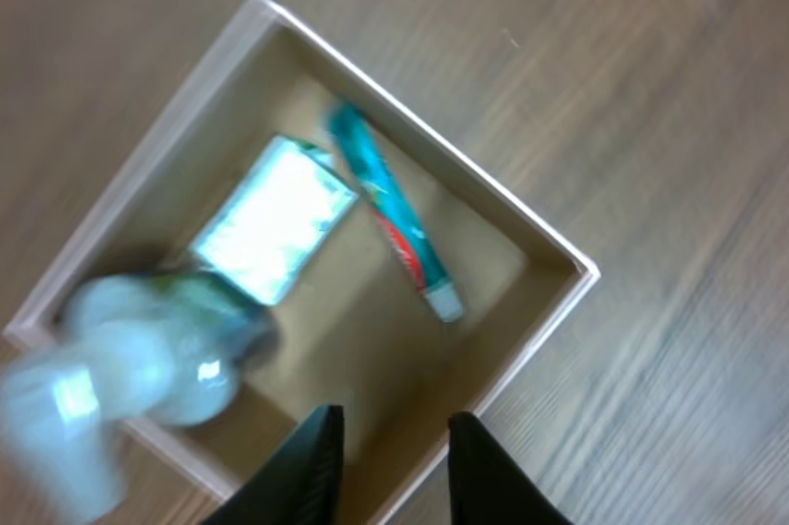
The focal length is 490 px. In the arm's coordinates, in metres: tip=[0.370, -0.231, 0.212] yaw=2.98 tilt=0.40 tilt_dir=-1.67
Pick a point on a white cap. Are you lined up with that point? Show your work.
White cap: pixel (442, 299)
Where the gripper would land: (399, 292)
Error right in the image ≈ 0.026 m
Error up in the image ≈ -0.002 m
Image right, in the arm's axes = (cos(yaw), sin(yaw)) = (cos(2.98), sin(2.98)) = (-0.987, 0.161)
Image up, in the arm's axes = (-sin(yaw), cos(yaw)) = (-0.161, -0.987)
Move = error right * image right + error up * image up = 0.026 * (-0.987, 0.161) + (-0.002) * (-0.161, -0.987) = (-0.025, 0.006) m
Goal = tip + move = (0.370, -0.231) + (-0.025, 0.006) = (0.345, -0.225) m
Distance to move = sqrt((-0.025)^2 + 0.006^2) = 0.026 m
Lined up (within 0.02 m)? 0.026 >= 0.02, so no
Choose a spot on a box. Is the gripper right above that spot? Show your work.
Box: pixel (369, 355)
Where the gripper would land: (399, 292)
Error right in the image ≈ -0.020 m
Error up in the image ≈ -0.042 m
Image right, in the arm's axes = (cos(yaw), sin(yaw)) = (cos(2.98), sin(2.98)) = (-0.987, 0.161)
Image up, in the arm's axes = (-sin(yaw), cos(yaw)) = (-0.161, -0.987)
Move = error right * image right + error up * image up = -0.020 * (-0.987, 0.161) + (-0.042) * (-0.161, -0.987) = (0.027, 0.038) m
Goal = tip + move = (0.370, -0.231) + (0.027, 0.038) = (0.397, -0.193) m
Distance to move = sqrt(0.027^2 + 0.038^2) = 0.047 m
Lined up (within 0.02 m)? 0.047 >= 0.02, so no
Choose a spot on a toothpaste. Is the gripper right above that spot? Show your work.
Toothpaste: pixel (398, 219)
Where the gripper would land: (399, 292)
Error right in the image ≈ -0.001 m
Error up in the image ≈ 0.045 m
Image right, in the arm's axes = (cos(yaw), sin(yaw)) = (cos(2.98), sin(2.98)) = (-0.987, 0.161)
Image up, in the arm's axes = (-sin(yaw), cos(yaw)) = (-0.161, -0.987)
Move = error right * image right + error up * image up = -0.001 * (-0.987, 0.161) + 0.045 * (-0.161, -0.987) = (-0.006, -0.045) m
Goal = tip + move = (0.370, -0.231) + (-0.006, -0.045) = (0.364, -0.276) m
Distance to move = sqrt((-0.006)^2 + (-0.045)^2) = 0.045 m
Lined up (within 0.02 m)? 0.045 >= 0.02, so no
